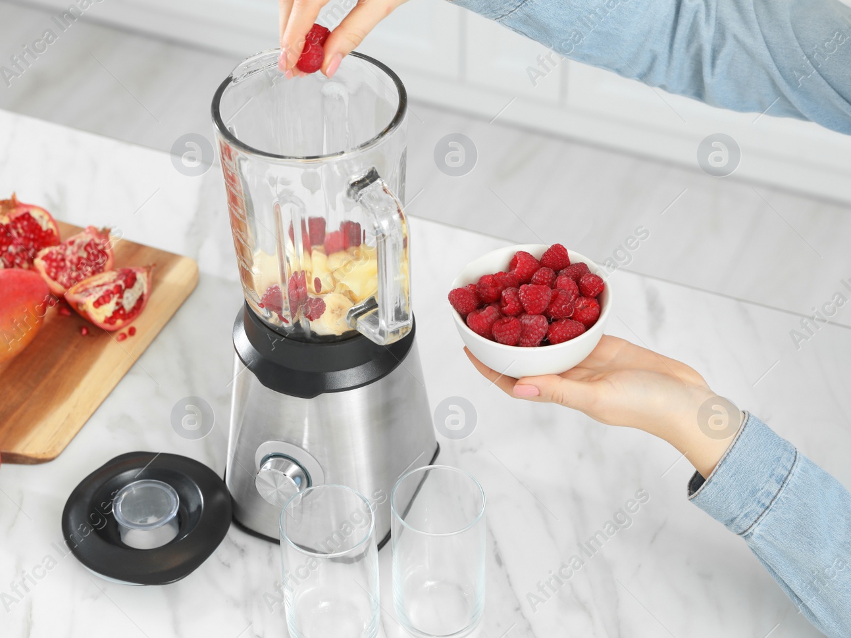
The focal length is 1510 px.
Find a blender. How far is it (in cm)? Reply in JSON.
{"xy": [317, 285], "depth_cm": 116.4}
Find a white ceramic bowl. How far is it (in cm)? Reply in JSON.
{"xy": [528, 355], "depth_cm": 115.2}
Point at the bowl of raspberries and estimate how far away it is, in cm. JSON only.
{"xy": [531, 309], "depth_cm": 115.8}
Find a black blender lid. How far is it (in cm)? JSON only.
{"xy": [106, 530], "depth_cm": 122.0}
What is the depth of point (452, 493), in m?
1.149
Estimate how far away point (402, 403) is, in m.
1.189
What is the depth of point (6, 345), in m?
1.350
